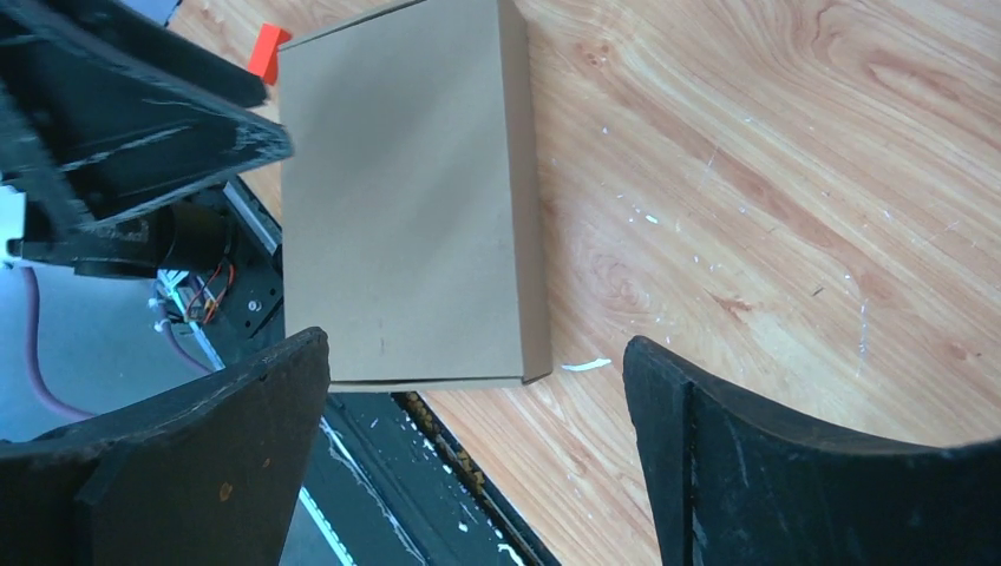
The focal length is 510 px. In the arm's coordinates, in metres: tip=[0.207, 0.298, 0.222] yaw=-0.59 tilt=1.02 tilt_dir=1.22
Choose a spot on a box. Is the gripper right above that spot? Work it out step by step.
Box: pixel (414, 277)
Where the gripper would land: (601, 333)
Gap right in the image ≈ -0.107 m
Gap up in the image ≈ 0.036 m
Image right, in the arm's axes = (cos(yaw), sin(yaw)) = (cos(-0.59), sin(-0.59)) = (0.831, -0.556)
Image up, in the arm's axes = (-sin(yaw), cos(yaw)) = (0.556, 0.831)
Move = gap right × image right + gap up × image up = -0.107 × (0.831, -0.556) + 0.036 × (0.556, 0.831) = (-0.069, 0.089) m
Goal = tip + move = (0.207, 0.298) + (-0.069, 0.089) = (0.138, 0.387) m
Distance to move = √((-0.069)² + 0.089²) = 0.113 m
Lined up (within 0.02 m)? 0.113 ≥ 0.02, so no
